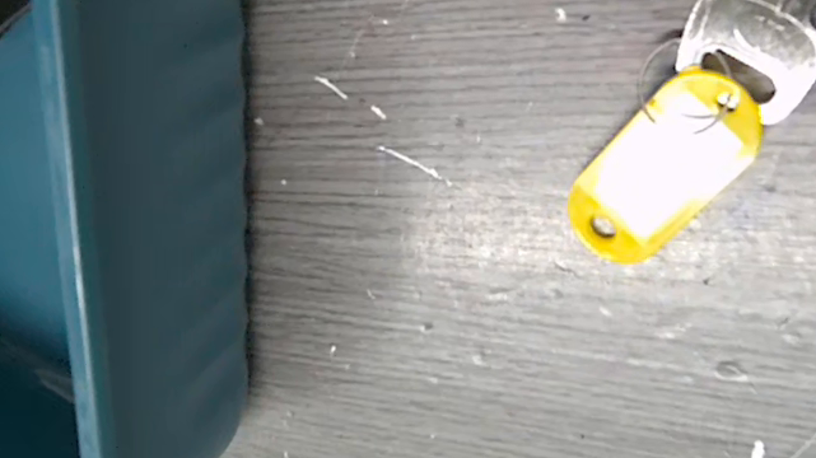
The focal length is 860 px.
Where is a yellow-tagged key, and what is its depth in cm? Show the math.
Position in the image: (682, 149)
Opposite edges: (625, 127), (704, 206)
Apparent span = sqrt((704 - 625)^2 + (206 - 127)^2) = 112 px
Physical span: about 2.2 cm
Distance = focal length * physical span / apparent span = 860 * 2.2 / 112 = 16.9 cm
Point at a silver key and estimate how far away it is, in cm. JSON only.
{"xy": [751, 22], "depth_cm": 15.9}
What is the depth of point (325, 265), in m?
0.229
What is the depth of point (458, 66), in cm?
19.2
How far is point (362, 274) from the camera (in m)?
0.224
